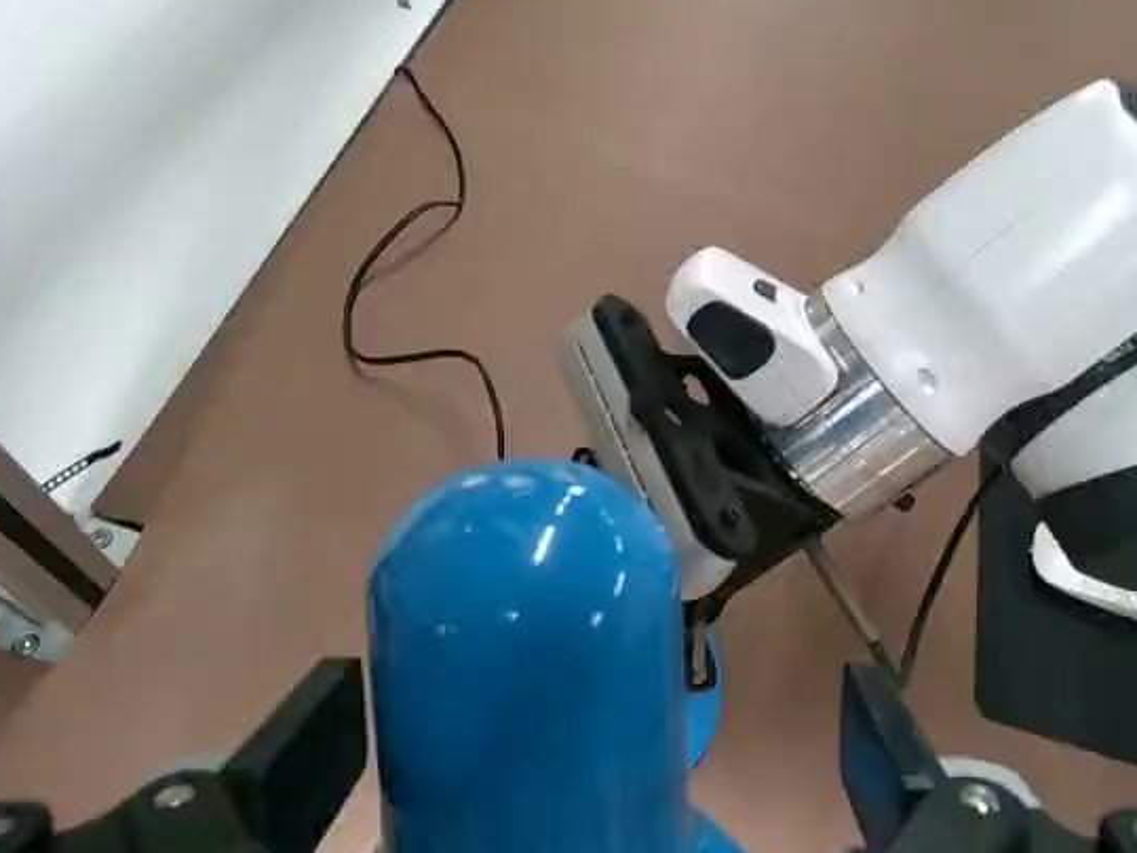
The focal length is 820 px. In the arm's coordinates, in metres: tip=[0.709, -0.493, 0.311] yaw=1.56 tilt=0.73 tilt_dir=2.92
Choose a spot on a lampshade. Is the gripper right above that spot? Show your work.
Lampshade: at (526, 619)
Going straight down, the gripper lands at: (608, 674)
Offset right in the picture ≈ -0.017 m
Offset up in the picture ≈ -0.005 m, after correcting for the viewing angle (in raw pixels, the point is above the landing spot)
Picture right, in the arm's axes = (cos(yaw), sin(yaw)) = (cos(1.56), sin(1.56)) = (0.011, 1.000)
Picture up, in the arm's axes = (-sin(yaw), cos(yaw)) = (-1.000, 0.011)
Move = offset right × picture right + offset up × picture up = -0.017 × (0.011, 1.000) + (-0.005) × (-1.000, 0.011) = (0.005, -0.017) m
Target = tip + move = (0.709, -0.493) + (0.005, -0.017) = (0.714, -0.510) m
Length of the move = √(0.005² + (-0.017)²) = 0.018 m
Lined up (within 0.02 m)? 0.018 < 0.02, so yes
